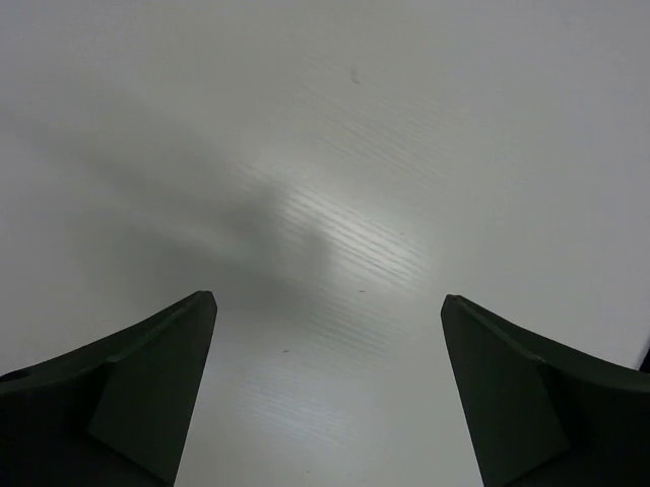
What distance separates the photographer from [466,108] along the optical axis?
0.28m

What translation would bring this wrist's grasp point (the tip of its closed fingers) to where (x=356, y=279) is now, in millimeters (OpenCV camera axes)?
(20, 0, 128)

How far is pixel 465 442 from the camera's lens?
0.30 m

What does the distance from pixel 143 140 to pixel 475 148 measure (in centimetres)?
22.1

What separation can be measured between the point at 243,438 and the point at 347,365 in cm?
8.8

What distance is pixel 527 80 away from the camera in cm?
28.3

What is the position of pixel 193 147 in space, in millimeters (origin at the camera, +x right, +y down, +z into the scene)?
(-87, -63, 250)

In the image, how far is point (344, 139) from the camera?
0.27 metres

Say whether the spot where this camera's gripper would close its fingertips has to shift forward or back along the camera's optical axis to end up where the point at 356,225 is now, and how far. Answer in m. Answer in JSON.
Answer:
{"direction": "forward", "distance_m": 0.124}

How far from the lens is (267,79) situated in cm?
25.3

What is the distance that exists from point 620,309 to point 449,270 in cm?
15.2

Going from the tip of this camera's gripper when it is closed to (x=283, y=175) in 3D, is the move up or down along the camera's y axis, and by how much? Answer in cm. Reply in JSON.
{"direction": "up", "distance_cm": 6.9}

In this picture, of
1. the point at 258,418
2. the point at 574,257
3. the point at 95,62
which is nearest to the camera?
the point at 95,62

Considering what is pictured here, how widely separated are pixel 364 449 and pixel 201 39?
29.9 cm

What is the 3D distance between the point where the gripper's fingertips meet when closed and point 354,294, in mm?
130

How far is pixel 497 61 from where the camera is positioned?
0.28m

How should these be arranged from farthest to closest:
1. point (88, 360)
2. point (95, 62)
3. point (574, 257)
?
point (574, 257)
point (95, 62)
point (88, 360)

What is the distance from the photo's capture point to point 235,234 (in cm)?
26.0

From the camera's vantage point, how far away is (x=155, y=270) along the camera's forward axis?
0.25m

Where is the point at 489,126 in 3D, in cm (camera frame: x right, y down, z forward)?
(11.1, -8.7, 28.1)

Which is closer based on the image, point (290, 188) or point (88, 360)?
point (88, 360)

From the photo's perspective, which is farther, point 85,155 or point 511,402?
point 85,155

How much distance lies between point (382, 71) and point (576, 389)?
0.24m

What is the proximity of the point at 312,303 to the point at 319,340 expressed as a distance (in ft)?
0.09

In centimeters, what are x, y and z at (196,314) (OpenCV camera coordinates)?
(-4.6, 2.2, 13.5)

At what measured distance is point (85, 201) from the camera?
24.2cm

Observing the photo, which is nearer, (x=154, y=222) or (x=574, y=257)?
(x=154, y=222)
